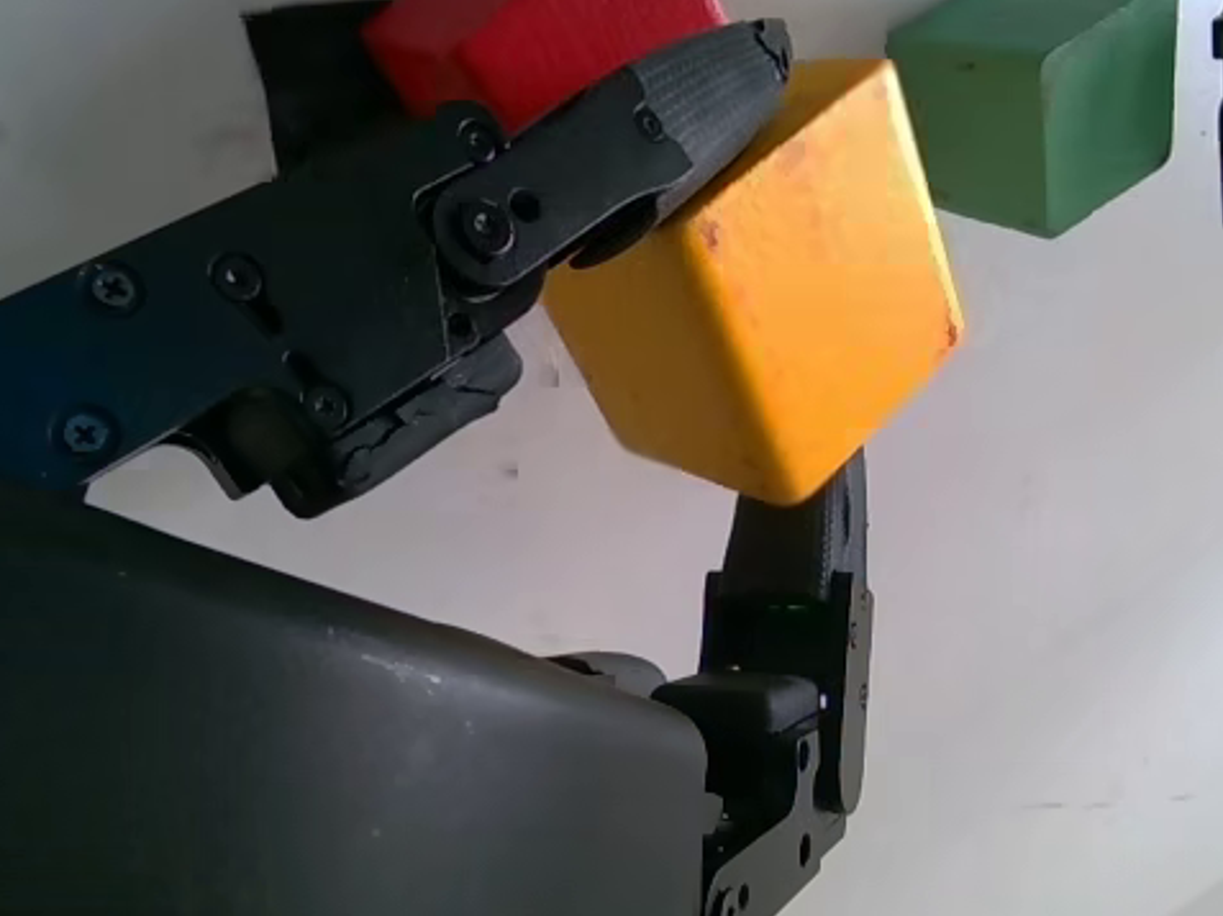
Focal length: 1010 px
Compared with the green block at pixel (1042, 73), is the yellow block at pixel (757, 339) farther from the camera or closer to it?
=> closer
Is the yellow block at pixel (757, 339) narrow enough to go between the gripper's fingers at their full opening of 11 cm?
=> yes
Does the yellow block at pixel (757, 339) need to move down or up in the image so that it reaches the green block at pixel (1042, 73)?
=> up
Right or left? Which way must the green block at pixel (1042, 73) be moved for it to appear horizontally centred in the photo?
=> left
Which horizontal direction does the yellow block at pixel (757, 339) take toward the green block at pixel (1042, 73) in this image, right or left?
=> right
